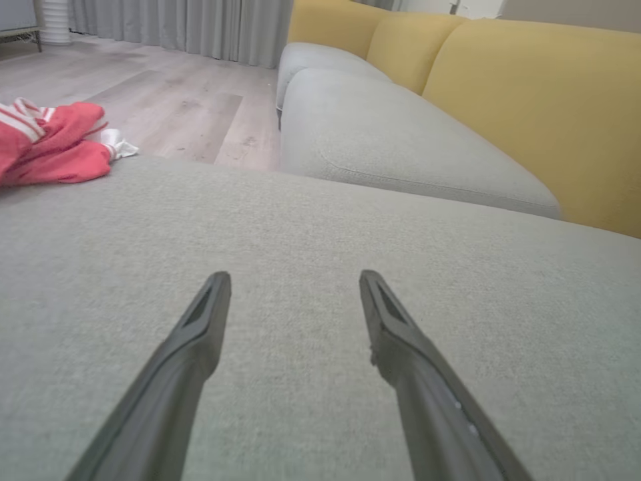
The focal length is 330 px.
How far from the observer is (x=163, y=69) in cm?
240.1

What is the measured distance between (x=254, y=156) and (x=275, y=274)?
4.095 ft

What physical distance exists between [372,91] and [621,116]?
2.151 ft

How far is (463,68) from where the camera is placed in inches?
50.54

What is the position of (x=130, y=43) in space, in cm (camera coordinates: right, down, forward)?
(-181.1, -189.0, 300.5)

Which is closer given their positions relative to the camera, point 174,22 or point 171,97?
point 171,97

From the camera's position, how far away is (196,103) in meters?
1.857

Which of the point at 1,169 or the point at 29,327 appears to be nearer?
the point at 29,327

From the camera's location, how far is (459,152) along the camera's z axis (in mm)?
732

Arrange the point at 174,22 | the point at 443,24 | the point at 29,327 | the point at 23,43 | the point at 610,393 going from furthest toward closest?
the point at 174,22
the point at 23,43
the point at 443,24
the point at 610,393
the point at 29,327

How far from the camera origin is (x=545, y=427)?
196mm

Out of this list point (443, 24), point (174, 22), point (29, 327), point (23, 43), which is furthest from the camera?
point (174, 22)

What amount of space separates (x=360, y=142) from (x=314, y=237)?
0.429 meters

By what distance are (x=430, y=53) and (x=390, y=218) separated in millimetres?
1537

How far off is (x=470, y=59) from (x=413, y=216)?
1.171 metres

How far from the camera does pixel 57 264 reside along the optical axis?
0.207m

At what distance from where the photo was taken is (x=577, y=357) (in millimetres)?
248

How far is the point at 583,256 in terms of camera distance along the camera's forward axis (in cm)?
39.8

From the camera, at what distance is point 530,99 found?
0.930m

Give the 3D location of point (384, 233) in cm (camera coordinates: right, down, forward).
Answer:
(6.3, -0.7, 32.9)

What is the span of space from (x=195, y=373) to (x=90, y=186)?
310 millimetres

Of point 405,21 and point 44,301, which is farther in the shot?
point 405,21

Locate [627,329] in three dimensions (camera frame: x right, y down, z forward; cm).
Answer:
(26.8, 7.8, 29.2)
